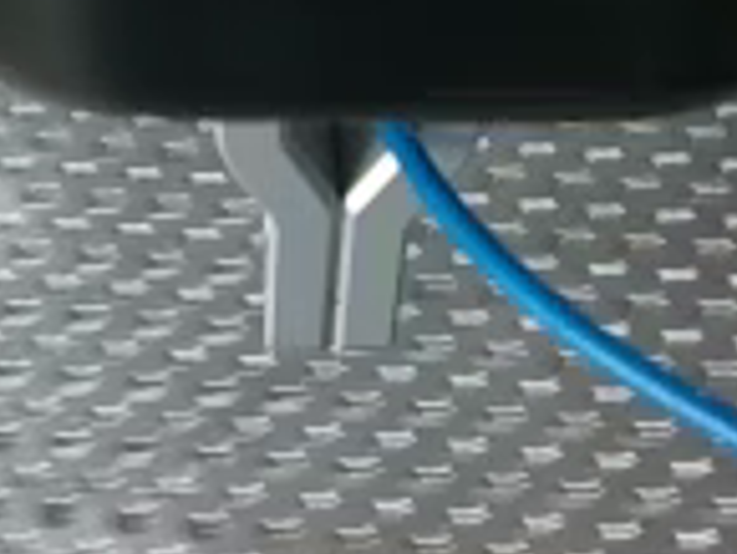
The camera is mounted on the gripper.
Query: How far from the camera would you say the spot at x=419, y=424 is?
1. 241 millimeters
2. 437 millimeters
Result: 2
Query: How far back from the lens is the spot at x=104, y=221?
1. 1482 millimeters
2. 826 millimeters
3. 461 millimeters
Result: 3
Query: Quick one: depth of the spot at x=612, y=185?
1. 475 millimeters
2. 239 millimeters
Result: 1
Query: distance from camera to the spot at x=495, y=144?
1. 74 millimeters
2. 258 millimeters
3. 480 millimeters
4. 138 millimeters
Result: 3
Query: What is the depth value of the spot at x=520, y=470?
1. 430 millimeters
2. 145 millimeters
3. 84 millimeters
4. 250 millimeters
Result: 1
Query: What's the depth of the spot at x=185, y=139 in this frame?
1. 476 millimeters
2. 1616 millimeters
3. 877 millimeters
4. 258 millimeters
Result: 1
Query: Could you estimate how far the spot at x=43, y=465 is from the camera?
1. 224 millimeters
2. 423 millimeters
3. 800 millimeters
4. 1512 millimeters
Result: 2
